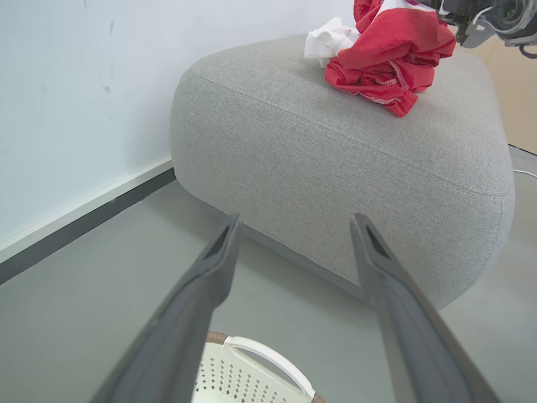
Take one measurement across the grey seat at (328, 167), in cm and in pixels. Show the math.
Physical size ≈ 52.7 cm
Edges: (171, 152), (513, 186)
Size in pixels = √((513 − 171)² + (186 − 152)²) = 344 px
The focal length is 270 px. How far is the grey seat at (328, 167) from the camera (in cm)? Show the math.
Depth = focal length × physical size / size in pixels = 270 × 52.7 / 344 = 41.4 cm
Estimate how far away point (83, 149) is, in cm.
46.5
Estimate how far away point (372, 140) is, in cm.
35.4
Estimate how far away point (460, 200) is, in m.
0.331
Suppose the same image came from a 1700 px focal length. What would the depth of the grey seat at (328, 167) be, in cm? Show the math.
Depth = focal length × physical size / size in pixels = 1700 × 52.7 / 344 = 260.4 cm
